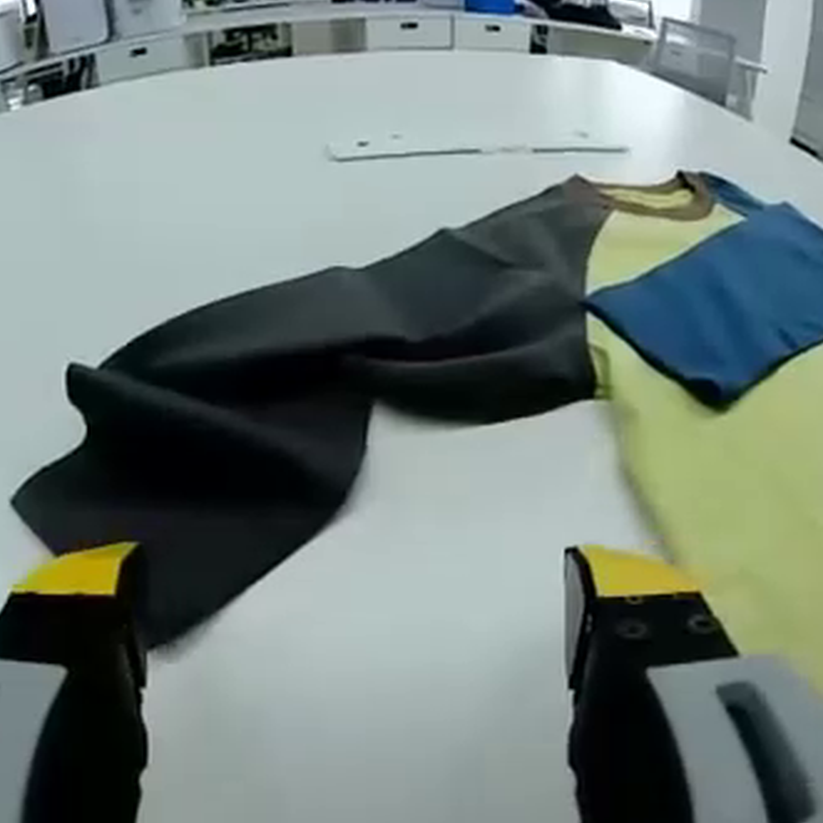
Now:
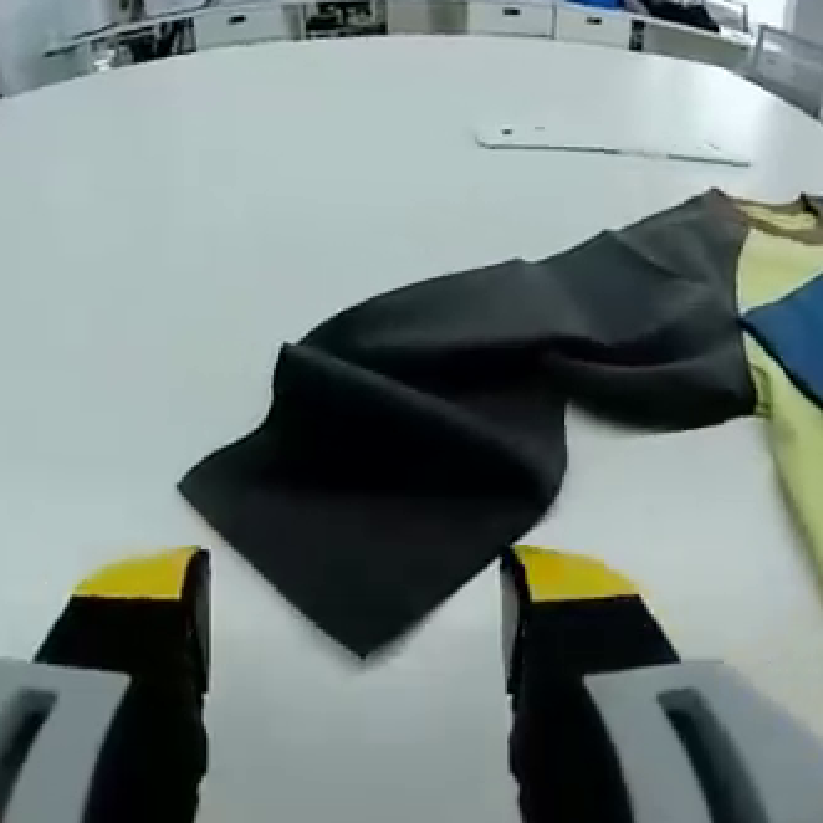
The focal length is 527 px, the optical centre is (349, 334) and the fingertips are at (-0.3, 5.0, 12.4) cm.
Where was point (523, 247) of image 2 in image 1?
[356, 256]
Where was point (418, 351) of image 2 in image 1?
[210, 365]
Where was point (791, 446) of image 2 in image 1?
[635, 426]
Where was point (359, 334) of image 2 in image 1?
[155, 353]
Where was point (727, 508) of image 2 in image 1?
[557, 496]
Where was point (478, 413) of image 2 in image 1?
[267, 422]
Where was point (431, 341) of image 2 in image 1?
[224, 355]
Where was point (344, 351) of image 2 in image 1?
[139, 371]
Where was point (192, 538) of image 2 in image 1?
[26, 549]
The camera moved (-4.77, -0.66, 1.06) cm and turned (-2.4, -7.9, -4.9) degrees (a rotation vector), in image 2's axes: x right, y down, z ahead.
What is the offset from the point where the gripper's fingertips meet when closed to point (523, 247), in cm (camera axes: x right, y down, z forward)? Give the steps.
Same point in image 1: (356, 256)
Lens distortion: too large to triangulate
Depth by eye ~ 27.5 cm
Right of the camera ~ 9.5 cm
Down from the camera ~ -4.8 cm
Offset = (right, down, depth) - fingertips = (9.5, -4.8, 27.5) - (-0.3, 5.0, 12.4) = (9.8, -9.8, 15.1) cm
Between the fingers? no
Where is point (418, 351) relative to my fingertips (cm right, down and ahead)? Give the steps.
Same point in image 1: (210, 365)
Lens distortion: small
Without the rotation = (210, 365) rotated by (2.4, 7.9, 4.9) degrees = (284, 334)
Parallax in x = 284 - 418 = -134 px
Pixels from centre = 284 - 349 = -65 px
Depth = (focal length * move right - pixels from centre * move ahead) / parallax = (527 * (-4.77) - (-65) * 1.06) / (-134) = (-2513.79 - (-68.9)) / (-134) = -2444.89 / (-134) = 18.2 cm
Right of the camera = (x - centre x) * depth / focal length = (418 - 349) * 18.2 / 527 = 2.4 cm
Down from the camera = (y - centre y) * depth / focal length = (351 - 334) * 18.2 / 527 = 0.6 cm
Offset = (right, down, depth) - fingertips = (2.4, 0.6, 18.2) - (-0.3, 5.0, 12.4) = (2.7, -4.4, 5.8) cm
Between the fingers? no
